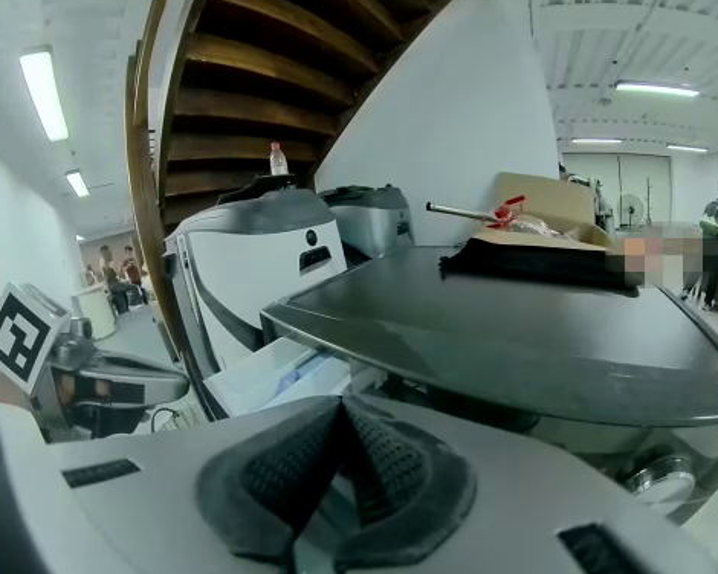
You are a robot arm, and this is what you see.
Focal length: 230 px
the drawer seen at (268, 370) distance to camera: 0.285 metres
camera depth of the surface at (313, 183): 1.879 metres
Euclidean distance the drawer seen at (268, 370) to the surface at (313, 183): 1.906 metres
